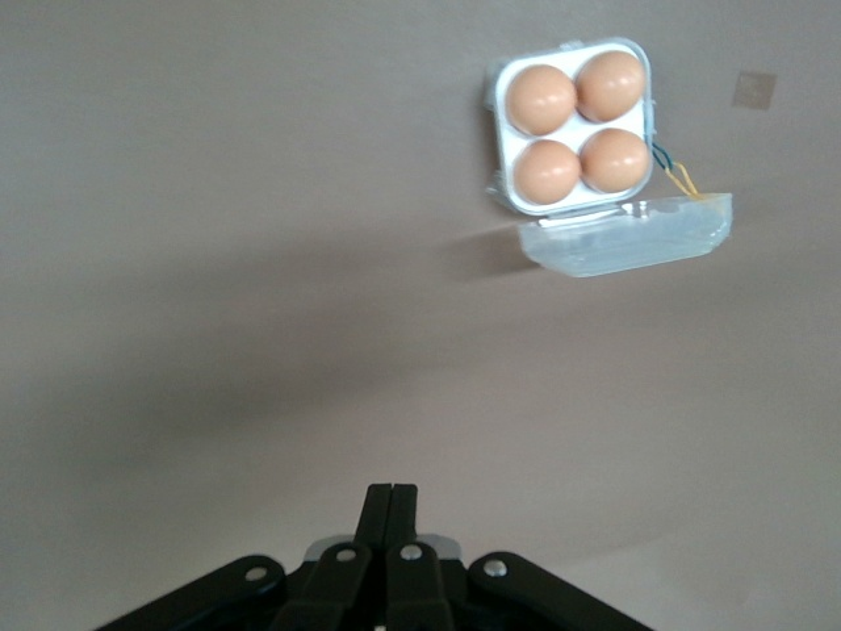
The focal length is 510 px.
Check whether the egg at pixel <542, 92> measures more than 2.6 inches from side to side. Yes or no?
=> No.
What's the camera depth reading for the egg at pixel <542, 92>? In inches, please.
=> ~12.0 inches.
